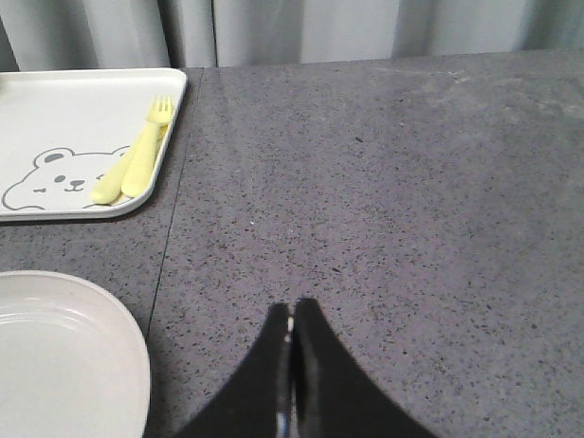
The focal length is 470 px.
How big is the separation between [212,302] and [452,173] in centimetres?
24.3

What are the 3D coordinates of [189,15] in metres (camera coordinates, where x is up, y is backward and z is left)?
(0.245, -0.561, 0.124)

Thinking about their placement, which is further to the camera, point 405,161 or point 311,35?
point 311,35

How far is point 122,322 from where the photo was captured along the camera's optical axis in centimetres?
27.2

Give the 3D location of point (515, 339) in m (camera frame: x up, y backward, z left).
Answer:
(-0.073, -0.288, -0.136)

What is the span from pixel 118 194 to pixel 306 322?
13.03 inches

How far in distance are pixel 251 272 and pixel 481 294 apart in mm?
156

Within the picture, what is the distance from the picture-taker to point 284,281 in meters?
0.325

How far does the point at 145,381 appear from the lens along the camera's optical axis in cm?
24.4

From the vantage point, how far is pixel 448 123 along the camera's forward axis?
1.588ft

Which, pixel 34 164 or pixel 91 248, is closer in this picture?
pixel 91 248

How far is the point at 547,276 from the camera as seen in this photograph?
0.326 metres

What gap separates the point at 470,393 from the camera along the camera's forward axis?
0.262 m

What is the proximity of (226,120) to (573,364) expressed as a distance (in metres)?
0.371

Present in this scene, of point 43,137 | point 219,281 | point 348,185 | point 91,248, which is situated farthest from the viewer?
point 43,137

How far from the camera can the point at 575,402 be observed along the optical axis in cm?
25.8

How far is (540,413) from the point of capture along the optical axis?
254 millimetres

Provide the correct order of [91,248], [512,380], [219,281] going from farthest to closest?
[91,248]
[219,281]
[512,380]

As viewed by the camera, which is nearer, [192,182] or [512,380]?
[512,380]

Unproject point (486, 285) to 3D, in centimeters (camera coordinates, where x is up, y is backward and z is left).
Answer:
(-4.5, -32.0, -13.2)

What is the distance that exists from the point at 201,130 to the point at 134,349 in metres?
0.273

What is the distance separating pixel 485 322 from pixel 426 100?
0.303 m

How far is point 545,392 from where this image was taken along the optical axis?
10.33 inches
